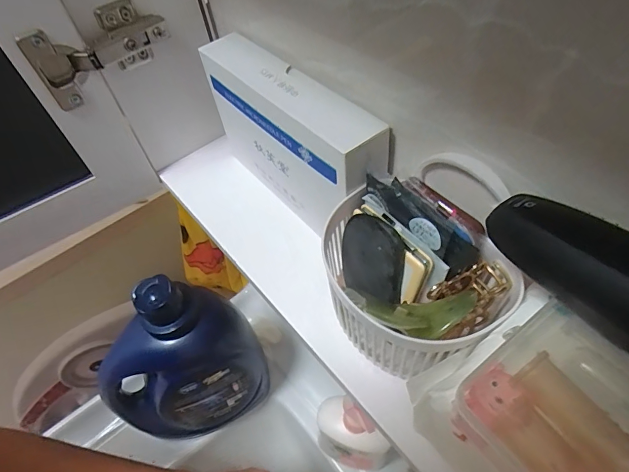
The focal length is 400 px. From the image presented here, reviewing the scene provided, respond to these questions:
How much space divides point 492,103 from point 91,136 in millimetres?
323

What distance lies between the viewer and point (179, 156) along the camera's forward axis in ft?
1.437

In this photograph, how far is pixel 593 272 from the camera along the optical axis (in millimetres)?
157

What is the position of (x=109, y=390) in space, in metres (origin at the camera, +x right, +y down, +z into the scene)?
(-0.242, 0.182, 0.474)

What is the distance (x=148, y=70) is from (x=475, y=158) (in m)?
0.290

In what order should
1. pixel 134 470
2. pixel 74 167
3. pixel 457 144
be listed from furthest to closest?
pixel 134 470, pixel 74 167, pixel 457 144

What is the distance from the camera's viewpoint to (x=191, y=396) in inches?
19.03

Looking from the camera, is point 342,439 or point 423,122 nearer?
point 423,122

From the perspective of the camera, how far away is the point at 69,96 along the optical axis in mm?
316

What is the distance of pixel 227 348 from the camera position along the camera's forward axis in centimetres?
47.3

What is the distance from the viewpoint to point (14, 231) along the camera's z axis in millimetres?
363

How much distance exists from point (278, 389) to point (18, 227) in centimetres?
42.3

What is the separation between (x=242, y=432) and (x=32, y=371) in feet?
1.145

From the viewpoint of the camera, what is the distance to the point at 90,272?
2.704 feet

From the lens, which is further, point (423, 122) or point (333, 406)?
point (333, 406)

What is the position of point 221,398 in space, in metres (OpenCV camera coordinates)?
(-0.121, 0.211, 0.522)

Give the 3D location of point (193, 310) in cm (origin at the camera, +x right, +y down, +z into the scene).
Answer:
(-13.2, 8.1, 43.7)

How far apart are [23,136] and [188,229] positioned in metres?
0.346

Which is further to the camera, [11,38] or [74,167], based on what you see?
[74,167]

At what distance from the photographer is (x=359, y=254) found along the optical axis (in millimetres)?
269

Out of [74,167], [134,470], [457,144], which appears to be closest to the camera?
[457,144]

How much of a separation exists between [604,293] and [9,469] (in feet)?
1.566

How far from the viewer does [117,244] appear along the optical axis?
2.743ft
